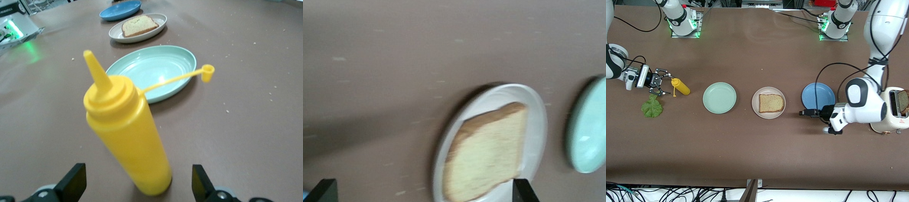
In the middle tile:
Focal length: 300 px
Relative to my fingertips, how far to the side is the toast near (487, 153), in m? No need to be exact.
right by 0.07 m

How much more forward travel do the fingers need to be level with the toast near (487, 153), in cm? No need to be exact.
23 cm

